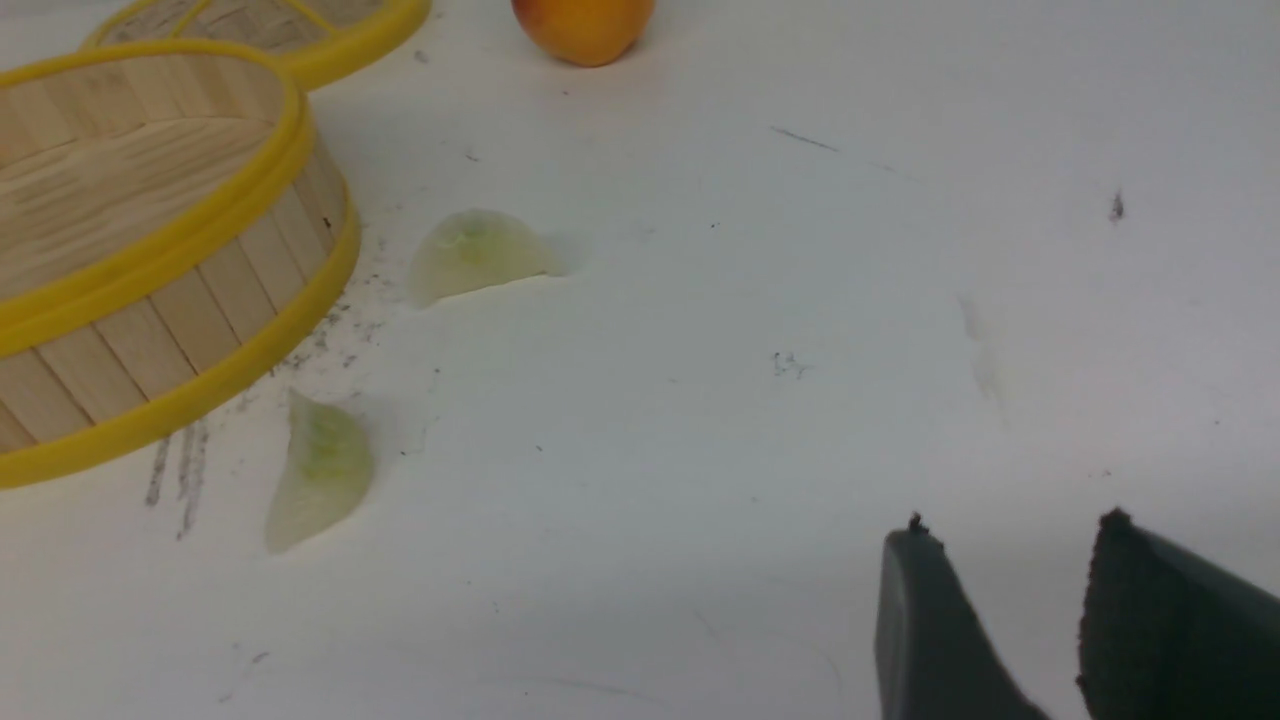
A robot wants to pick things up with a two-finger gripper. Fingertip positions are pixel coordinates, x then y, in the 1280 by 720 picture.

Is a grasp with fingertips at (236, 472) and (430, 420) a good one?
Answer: Yes

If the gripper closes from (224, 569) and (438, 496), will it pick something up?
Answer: No

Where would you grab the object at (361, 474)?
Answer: [[254, 478], [398, 428]]

